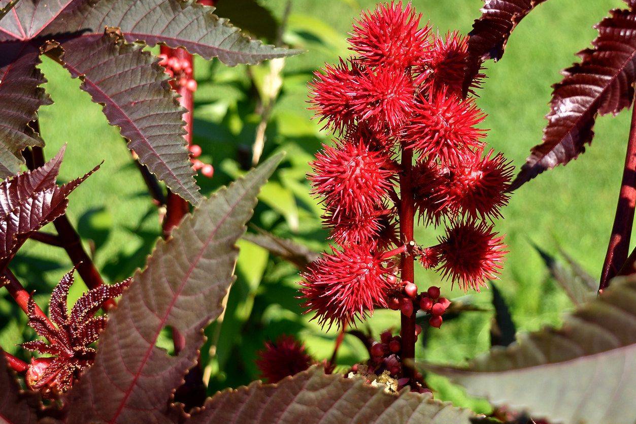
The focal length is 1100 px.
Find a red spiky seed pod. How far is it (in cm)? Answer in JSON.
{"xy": [345, 285], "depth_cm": 37.3}
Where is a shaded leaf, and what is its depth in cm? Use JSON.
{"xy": [165, 26], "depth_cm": 38.6}
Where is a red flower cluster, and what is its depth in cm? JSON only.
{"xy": [425, 173], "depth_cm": 37.0}
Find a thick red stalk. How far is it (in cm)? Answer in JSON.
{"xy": [631, 169], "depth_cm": 37.5}
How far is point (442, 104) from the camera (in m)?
0.363
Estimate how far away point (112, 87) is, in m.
0.369
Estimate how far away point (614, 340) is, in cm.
26.1
